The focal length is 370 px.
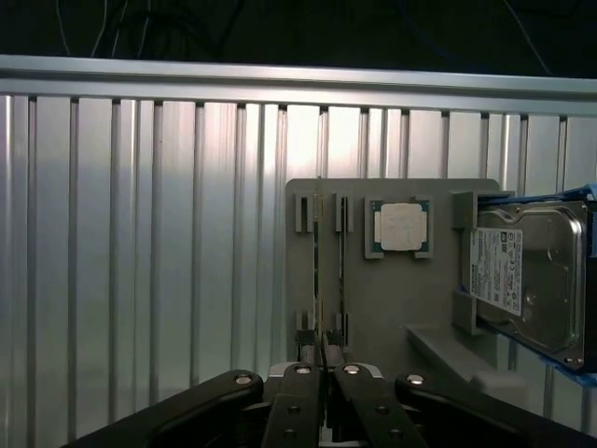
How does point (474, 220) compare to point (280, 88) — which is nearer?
point (474, 220)

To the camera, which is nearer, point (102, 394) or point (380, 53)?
point (102, 394)

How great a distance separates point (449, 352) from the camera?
28.7cm

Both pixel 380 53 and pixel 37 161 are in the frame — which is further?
pixel 380 53

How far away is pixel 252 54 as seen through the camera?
1.171 meters

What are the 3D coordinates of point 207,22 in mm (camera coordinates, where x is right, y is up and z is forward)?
(-289, 661, 1170)

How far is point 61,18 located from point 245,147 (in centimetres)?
125.3

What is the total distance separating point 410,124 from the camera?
35.8 cm

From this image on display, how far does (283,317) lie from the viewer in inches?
14.15

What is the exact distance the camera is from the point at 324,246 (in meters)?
0.350

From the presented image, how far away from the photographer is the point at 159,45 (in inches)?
46.28

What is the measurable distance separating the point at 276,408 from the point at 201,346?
29.7 centimetres

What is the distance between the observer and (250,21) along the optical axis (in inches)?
46.05

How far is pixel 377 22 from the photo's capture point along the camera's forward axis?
1190mm

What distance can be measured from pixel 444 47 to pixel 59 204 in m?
1.254

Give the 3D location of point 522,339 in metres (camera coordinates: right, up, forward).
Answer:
(0.163, -0.080, 0.262)

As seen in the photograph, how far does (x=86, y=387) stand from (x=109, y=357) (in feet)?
0.126
